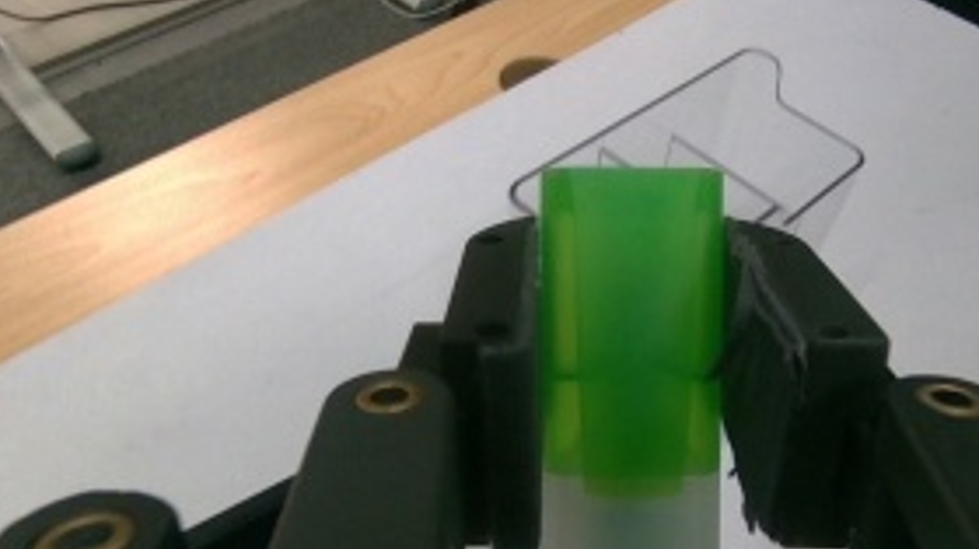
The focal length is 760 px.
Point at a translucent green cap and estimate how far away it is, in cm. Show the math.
Position in the image: (631, 222)
Edge pixels: (631, 169), (631, 494)
Apparent span = 494 - 169 = 325 px
Physical span ≈ 4.4 cm
Distance = focal length · physical span / apparent span = 760 · 4.4 / 325 = 10.3 cm
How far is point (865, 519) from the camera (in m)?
0.083
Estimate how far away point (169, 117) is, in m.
1.398
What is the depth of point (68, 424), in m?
0.287
